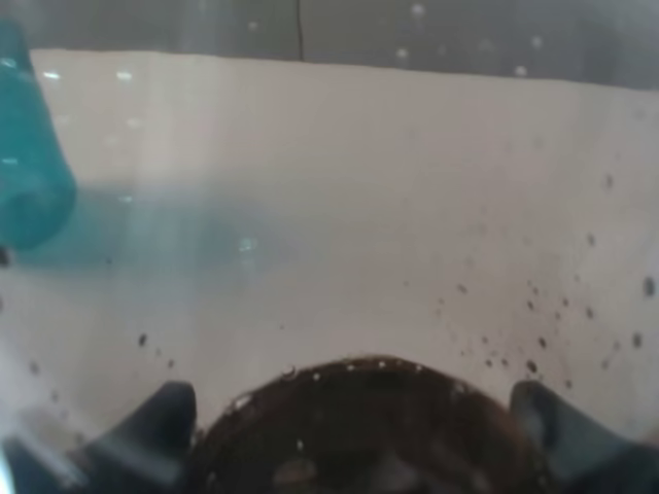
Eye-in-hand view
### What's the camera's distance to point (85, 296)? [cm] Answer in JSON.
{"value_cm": 28.4}

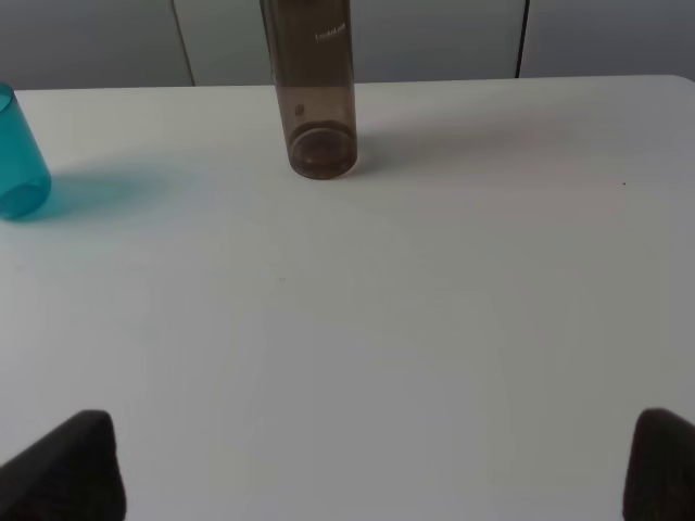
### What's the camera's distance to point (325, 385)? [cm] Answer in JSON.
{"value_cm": 44.2}

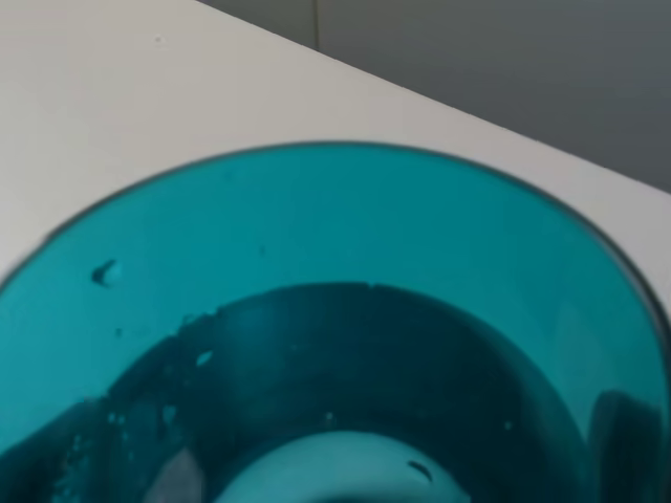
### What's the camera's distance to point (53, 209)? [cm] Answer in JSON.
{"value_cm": 26.1}

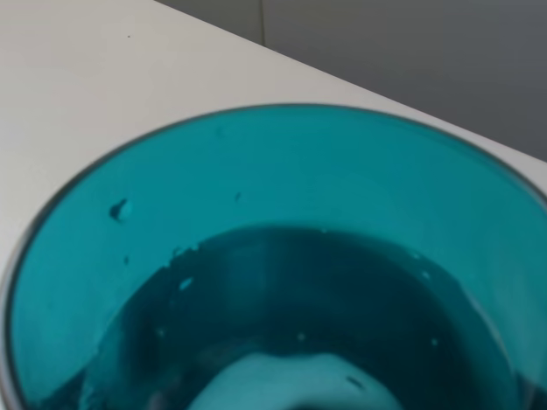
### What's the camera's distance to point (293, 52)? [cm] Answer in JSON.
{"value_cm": 48.4}

